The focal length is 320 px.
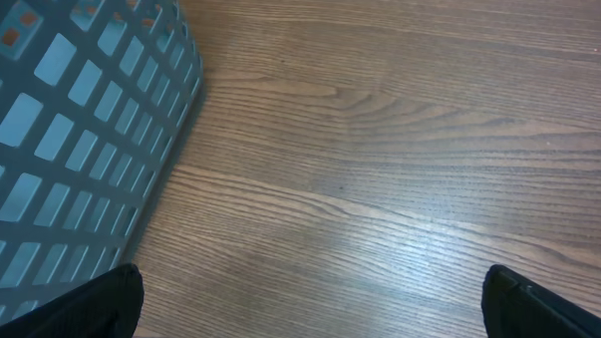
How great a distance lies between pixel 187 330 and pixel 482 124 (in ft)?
1.165

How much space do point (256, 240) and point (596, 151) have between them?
13.58 inches

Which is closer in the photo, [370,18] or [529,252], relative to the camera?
[529,252]

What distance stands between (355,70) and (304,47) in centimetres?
6.8

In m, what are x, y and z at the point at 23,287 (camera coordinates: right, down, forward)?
(-0.164, 0.070, 0.194)

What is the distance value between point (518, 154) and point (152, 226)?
37.8cm

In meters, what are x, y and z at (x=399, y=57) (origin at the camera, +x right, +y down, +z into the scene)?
(0.112, -0.127, 0.365)

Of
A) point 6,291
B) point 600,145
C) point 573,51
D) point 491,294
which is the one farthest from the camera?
point 573,51

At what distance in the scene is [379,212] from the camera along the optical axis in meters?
0.314

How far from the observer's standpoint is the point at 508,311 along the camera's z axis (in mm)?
74

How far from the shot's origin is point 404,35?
0.373 m

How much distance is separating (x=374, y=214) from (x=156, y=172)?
0.209 m

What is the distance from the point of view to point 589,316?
0.060m

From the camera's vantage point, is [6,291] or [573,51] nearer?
[6,291]

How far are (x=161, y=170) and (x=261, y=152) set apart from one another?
0.104 m

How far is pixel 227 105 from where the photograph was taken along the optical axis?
0.372m

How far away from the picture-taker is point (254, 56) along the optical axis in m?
0.388

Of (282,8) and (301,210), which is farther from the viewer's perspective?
(282,8)

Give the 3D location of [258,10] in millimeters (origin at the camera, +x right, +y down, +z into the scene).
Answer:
(-53, -201, 410)

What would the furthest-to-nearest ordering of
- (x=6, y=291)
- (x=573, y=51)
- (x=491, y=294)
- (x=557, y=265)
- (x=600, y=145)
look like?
(x=573, y=51), (x=600, y=145), (x=557, y=265), (x=6, y=291), (x=491, y=294)

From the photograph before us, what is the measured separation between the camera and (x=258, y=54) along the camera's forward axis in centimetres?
38.9

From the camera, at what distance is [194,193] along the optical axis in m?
0.343

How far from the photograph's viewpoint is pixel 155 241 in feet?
1.090
